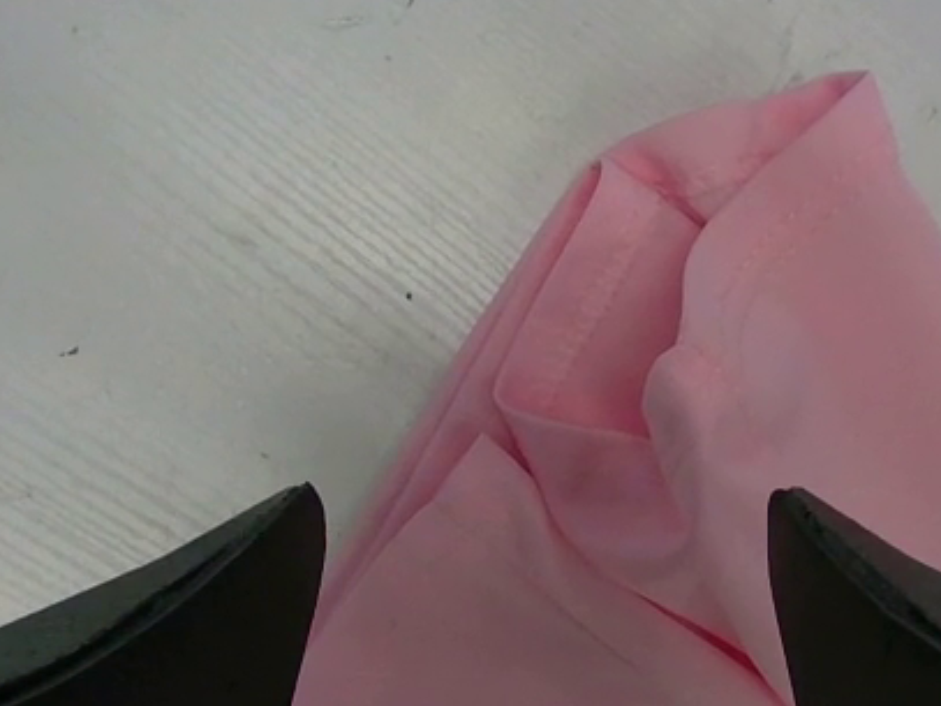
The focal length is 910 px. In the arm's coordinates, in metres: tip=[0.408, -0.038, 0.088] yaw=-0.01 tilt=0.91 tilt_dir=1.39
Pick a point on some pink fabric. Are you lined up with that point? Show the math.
Pink fabric: at (814, 371)
Where the gripper would land if lowered vertically: (499, 473)
Error right in the picture ≈ 0.077 m
Error up in the picture ≈ 0.025 m
Picture right, in the arm's axes = (cos(yaw), sin(yaw)) = (cos(-0.01), sin(-0.01)) = (1.000, -0.010)
Picture up, in the arm's axes = (-sin(yaw), cos(yaw)) = (0.010, 1.000)
Move = error right · picture right + error up · picture up = 0.077 · (1.000, -0.010) + 0.025 · (0.010, 1.000) = (0.077, 0.024) m
Goal = tip + move = (0.408, -0.038) + (0.077, 0.024) = (0.485, -0.014) m
Length of the move = √(0.077² + 0.024²) = 0.081 m
Lined up (within 0.02 m)? 0.081 ≥ 0.02, so no
